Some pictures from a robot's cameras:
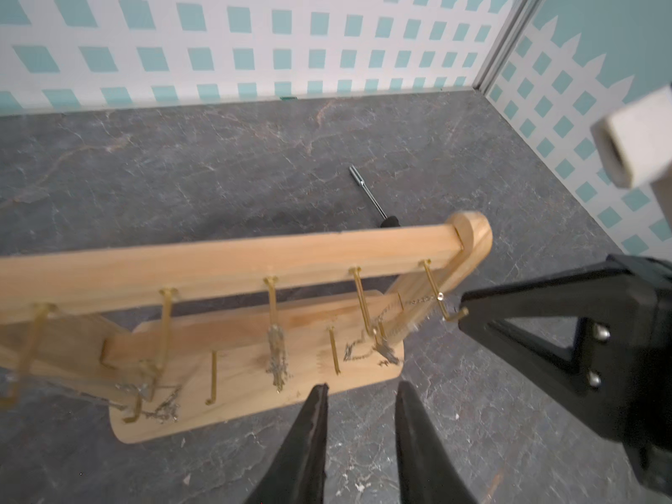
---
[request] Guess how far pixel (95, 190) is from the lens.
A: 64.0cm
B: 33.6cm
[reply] B
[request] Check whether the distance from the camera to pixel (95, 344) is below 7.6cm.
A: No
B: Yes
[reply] A
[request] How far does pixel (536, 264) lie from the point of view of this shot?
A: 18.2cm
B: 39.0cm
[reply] B
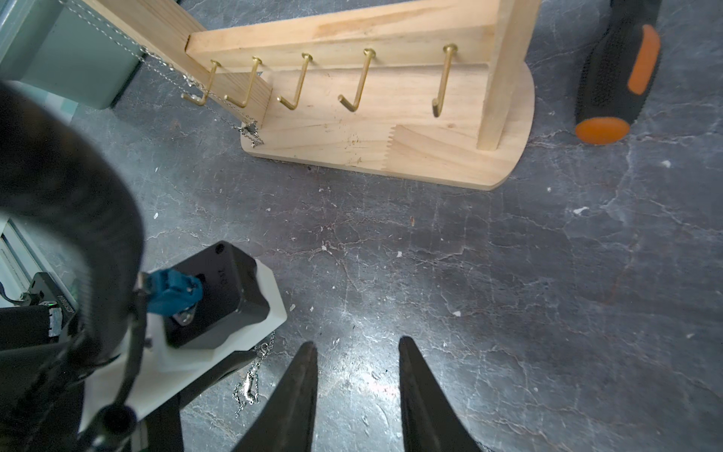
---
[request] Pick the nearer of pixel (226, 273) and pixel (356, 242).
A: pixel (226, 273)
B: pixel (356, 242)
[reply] A
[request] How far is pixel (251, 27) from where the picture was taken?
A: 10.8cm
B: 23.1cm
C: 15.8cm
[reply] C
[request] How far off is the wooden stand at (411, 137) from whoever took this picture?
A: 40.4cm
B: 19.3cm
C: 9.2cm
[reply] B
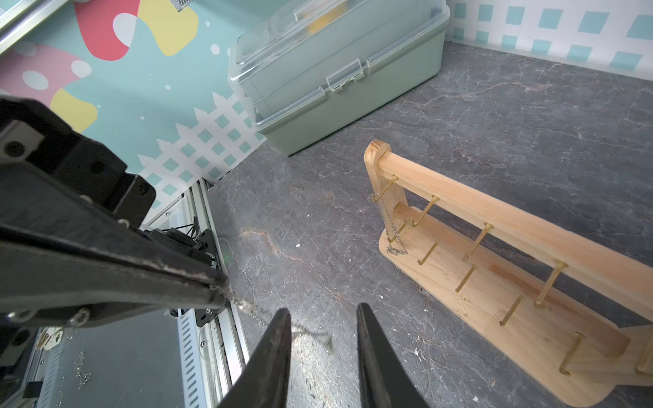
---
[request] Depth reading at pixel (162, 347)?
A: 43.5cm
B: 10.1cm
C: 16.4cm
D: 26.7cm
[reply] A
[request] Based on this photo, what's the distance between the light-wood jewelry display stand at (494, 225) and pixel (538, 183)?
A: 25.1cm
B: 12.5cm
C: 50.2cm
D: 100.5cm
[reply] A
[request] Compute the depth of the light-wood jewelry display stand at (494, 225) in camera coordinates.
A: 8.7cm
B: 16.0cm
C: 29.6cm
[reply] B
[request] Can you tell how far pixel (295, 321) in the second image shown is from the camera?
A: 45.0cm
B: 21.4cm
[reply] B
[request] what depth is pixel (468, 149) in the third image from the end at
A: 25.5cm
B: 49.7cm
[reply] B
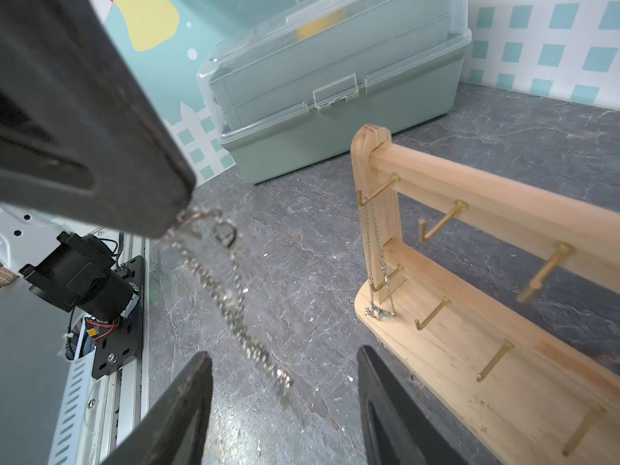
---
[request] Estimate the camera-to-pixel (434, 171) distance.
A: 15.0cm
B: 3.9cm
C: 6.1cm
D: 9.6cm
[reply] A
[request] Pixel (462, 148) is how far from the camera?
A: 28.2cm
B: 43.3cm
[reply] B
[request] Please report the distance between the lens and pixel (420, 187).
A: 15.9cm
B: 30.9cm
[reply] A
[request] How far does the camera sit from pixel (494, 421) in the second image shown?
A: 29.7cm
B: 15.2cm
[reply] B
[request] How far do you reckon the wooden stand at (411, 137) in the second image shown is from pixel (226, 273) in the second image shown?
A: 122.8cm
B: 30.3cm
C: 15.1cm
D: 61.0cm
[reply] C
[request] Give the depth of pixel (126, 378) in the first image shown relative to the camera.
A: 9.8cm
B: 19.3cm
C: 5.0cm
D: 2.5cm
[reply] B
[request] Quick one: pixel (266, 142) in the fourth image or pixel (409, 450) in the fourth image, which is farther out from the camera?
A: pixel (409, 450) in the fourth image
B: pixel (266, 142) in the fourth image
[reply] B
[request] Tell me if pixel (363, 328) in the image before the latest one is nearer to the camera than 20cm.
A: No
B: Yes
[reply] B
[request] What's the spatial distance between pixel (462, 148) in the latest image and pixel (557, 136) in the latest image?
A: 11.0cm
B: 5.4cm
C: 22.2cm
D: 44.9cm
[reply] A
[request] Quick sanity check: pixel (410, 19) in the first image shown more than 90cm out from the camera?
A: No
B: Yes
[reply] A
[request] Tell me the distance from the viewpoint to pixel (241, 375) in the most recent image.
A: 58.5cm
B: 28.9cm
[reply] B
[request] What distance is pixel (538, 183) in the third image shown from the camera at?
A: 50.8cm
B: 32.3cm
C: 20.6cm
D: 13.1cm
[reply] B
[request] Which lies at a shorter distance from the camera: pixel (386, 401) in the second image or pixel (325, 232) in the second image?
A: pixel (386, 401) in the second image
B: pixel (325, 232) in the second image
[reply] A
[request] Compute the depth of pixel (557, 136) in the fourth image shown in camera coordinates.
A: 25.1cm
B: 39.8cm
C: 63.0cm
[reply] B
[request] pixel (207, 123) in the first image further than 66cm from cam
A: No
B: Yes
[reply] A
